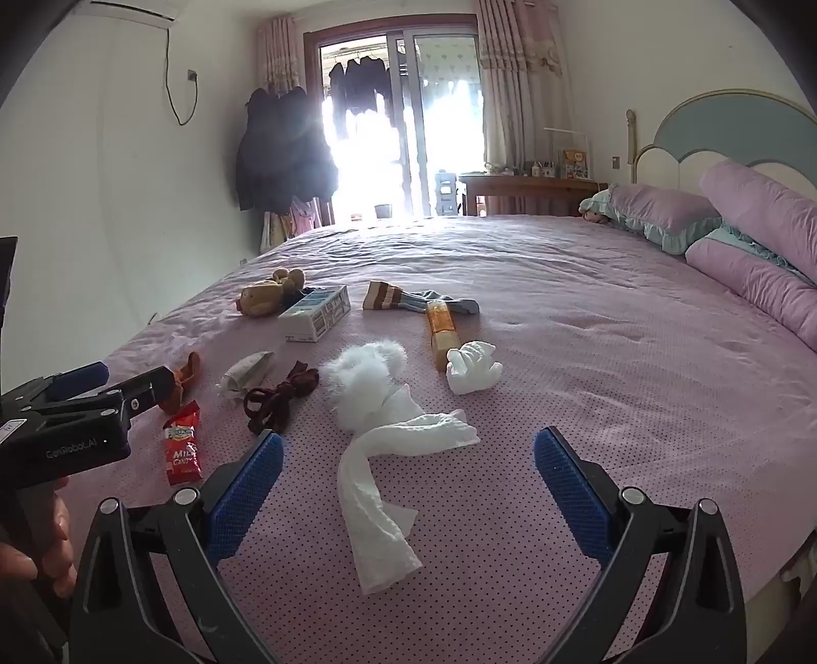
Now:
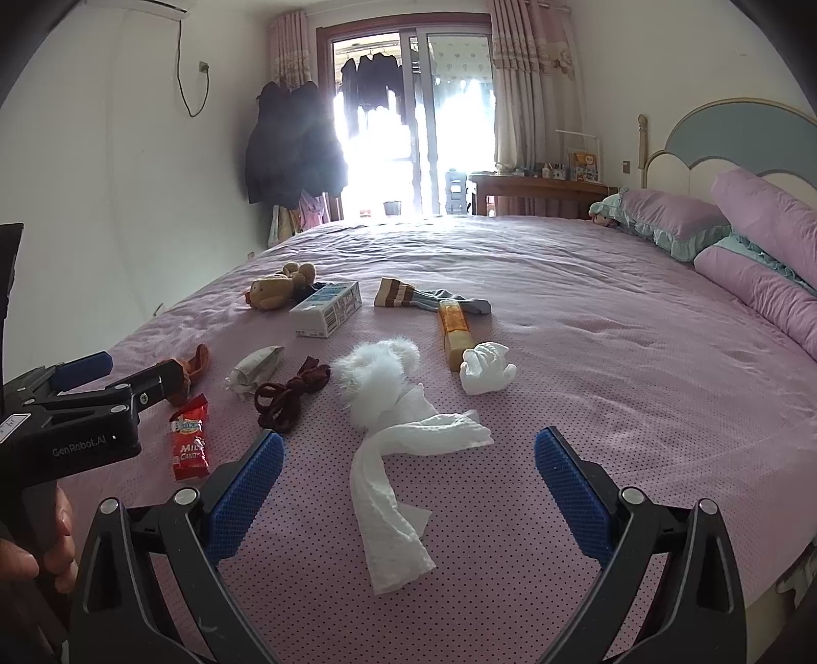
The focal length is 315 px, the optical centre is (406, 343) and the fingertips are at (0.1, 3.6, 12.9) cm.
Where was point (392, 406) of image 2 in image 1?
[379, 407]
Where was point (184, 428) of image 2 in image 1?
[177, 435]
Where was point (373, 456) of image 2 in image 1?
[359, 457]
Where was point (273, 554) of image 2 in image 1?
[264, 556]
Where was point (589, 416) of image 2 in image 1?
[578, 412]
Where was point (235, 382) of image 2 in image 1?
[225, 388]
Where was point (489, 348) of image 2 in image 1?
[476, 347]
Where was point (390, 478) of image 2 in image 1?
[377, 479]
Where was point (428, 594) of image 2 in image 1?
[417, 594]
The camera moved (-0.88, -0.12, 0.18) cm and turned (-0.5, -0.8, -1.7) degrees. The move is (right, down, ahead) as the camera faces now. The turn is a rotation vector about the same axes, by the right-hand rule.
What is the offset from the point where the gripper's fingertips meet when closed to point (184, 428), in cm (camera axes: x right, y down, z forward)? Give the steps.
Match in image 1: (177, 435)
Lens distortion: too large to triangulate
Depth by eye ≈ 21.8 cm
Right of the camera ≈ -19.5 cm
Down from the camera ≈ 7.5 cm
From the fingertips = (right, down, depth) - fingertips = (-19.5, 7.5, 21.8) - (0.1, 3.6, 12.9) = (-19.6, 3.9, 8.9) cm
Would closing now pinch that exact spot? no
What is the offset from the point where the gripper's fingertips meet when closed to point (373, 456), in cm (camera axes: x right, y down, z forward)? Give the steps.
Match in image 1: (359, 457)
Lens distortion: small
With the camera's turn undone = (359, 457) rotated by (0.5, 0.8, 1.7) degrees = (360, 452)
Shift in x = 360 - 373 = -13 px
Pixels from centre = 360 - 406 = -46 px
Depth = (focal length · move right - pixels from centre · move ahead) / shift = (315 · (-0.88) - (-46) · 0.18) / (-13) = (-277.2 - (-8.28)) / (-13) = -268.92 / (-13) = 20.7 cm
Right of the camera ≈ -2.3 cm
Down from the camera ≈ 7.8 cm
From the fingertips = (right, down, depth) - fingertips = (-2.3, 7.8, 20.7) - (0.1, 3.6, 12.9) = (-2.4, 4.2, 7.8) cm
Would closing now pinch that exact spot? no
